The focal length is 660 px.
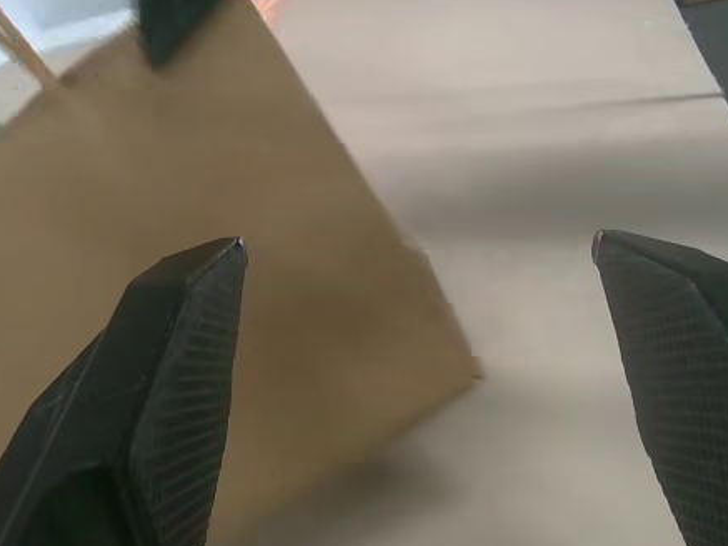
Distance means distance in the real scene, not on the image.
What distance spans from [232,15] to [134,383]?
13.9 cm

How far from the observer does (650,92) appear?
38.0cm

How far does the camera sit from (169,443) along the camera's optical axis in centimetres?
6.6

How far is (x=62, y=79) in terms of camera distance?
0.578 ft

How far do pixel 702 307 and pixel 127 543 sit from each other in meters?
0.06

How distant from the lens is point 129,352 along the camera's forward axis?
6.7 cm

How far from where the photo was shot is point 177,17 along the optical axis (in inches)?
6.76

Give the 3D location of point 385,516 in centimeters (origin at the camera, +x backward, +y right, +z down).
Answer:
(-23.5, 0.8, 8.5)

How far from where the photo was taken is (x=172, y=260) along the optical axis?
0.09 m

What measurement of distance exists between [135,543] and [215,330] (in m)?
0.03

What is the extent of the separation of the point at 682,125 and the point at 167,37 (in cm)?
28.9

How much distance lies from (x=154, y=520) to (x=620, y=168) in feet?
1.07

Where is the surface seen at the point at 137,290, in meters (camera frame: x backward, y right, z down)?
(-0.075, -0.026, 0.002)

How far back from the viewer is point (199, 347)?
75 millimetres

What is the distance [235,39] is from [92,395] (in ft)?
0.45

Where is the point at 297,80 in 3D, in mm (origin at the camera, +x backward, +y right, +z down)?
(-177, -18, -53)

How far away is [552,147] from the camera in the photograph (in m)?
0.37

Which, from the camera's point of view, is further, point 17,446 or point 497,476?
point 497,476

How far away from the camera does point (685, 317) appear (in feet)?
0.25
